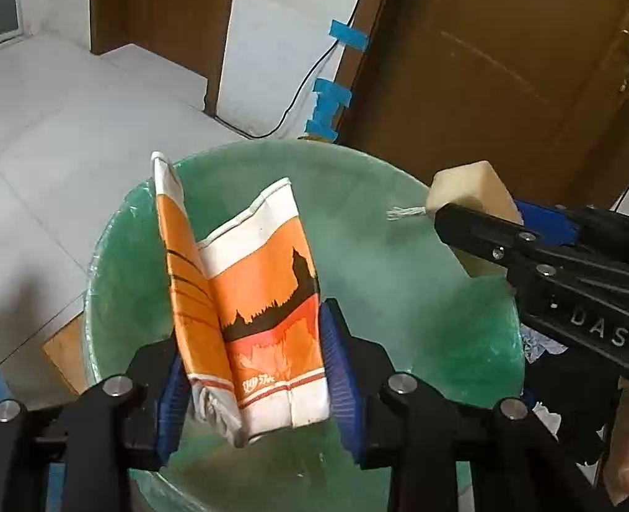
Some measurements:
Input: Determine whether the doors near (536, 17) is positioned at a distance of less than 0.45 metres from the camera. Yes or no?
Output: No
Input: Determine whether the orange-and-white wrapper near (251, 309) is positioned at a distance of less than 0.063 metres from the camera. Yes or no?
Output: No
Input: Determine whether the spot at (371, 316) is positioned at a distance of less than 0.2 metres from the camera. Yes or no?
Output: No
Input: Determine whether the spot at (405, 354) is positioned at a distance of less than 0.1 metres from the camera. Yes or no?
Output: No
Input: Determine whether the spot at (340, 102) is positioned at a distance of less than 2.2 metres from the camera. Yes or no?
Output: Yes
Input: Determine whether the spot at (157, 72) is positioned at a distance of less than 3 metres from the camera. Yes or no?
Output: Yes
